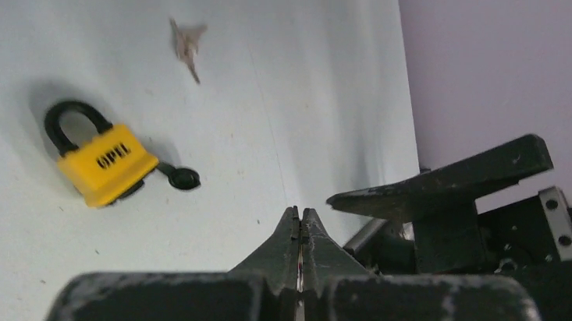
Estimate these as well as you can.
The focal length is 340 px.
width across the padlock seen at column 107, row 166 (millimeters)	44
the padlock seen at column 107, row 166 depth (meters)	0.202
